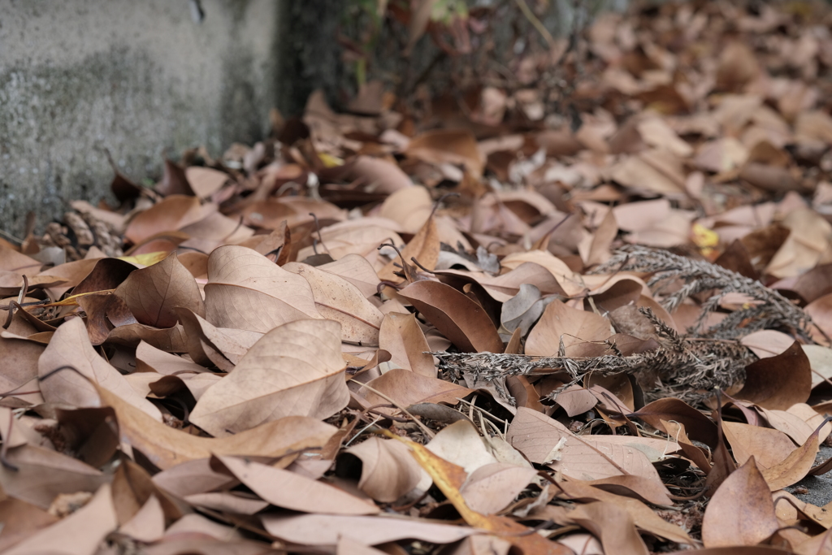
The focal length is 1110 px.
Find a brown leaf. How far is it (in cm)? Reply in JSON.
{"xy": [203, 448], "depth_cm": 48.2}
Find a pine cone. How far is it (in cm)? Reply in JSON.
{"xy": [81, 236], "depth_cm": 66.8}
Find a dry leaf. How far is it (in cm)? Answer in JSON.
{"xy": [278, 379], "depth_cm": 50.3}
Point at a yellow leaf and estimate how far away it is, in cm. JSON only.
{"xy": [145, 257], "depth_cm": 63.2}
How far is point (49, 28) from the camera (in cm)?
66.0
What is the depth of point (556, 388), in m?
0.570
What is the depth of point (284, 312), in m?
0.554
